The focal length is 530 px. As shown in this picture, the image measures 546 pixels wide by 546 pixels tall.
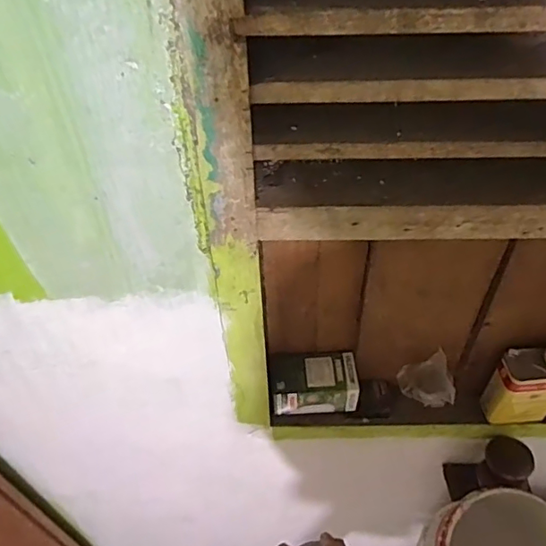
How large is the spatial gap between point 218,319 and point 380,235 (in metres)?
0.27

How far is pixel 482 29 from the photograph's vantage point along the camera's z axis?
46.9 centimetres

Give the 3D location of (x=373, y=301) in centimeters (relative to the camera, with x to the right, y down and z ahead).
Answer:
(16.7, 4.7, 88.4)

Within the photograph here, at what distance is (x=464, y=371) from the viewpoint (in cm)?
97.3

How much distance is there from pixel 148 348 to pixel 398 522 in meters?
1.10

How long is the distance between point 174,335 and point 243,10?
501 millimetres

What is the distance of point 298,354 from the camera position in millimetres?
995

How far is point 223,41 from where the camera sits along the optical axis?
0.47 m

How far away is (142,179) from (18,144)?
5.04 inches

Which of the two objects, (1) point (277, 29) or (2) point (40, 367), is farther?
(2) point (40, 367)

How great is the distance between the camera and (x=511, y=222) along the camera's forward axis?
0.62 m

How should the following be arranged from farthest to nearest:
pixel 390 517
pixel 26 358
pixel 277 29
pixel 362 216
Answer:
pixel 390 517 > pixel 26 358 > pixel 362 216 > pixel 277 29

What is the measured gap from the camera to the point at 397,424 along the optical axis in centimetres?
105.2

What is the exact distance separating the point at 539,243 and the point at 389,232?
27.2 cm

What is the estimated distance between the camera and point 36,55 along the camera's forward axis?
1.572 ft

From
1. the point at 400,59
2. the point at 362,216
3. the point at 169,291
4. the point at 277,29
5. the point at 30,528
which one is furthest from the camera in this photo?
the point at 30,528

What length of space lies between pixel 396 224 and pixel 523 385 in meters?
0.47

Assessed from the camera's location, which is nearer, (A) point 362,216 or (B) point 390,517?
(A) point 362,216

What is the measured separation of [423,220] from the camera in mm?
622

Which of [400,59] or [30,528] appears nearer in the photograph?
[400,59]

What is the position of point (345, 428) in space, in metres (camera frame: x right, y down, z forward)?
(0.143, 0.305, 1.051)

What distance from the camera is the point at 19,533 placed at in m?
1.17

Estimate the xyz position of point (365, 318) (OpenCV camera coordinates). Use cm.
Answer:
(16.1, 7.8, 92.7)
